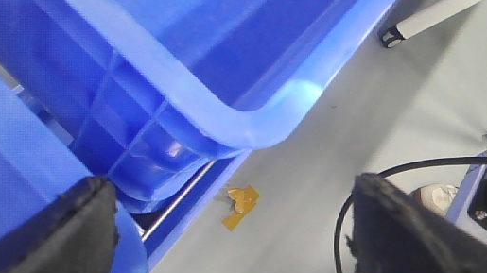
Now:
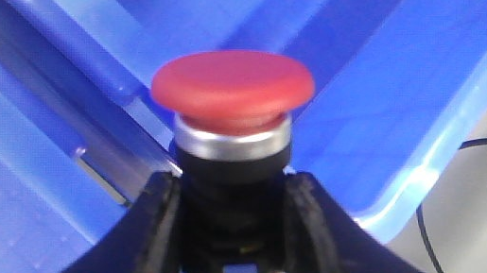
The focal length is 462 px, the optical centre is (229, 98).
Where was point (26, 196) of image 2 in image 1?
out of view
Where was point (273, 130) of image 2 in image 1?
moved
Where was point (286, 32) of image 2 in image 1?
[193, 54]
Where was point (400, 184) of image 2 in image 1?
[284, 89]
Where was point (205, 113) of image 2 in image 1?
out of view
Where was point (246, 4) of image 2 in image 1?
[154, 26]
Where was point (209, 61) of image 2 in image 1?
out of view
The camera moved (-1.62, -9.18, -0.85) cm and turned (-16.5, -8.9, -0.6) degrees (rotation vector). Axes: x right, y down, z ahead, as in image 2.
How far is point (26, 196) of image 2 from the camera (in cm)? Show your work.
Same point in image 1: out of view, so can't triangulate
Depth ~ 29.9 cm
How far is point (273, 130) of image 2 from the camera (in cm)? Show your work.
Same point in image 1: it moved, so can't triangulate
Depth ~ 9.9 cm
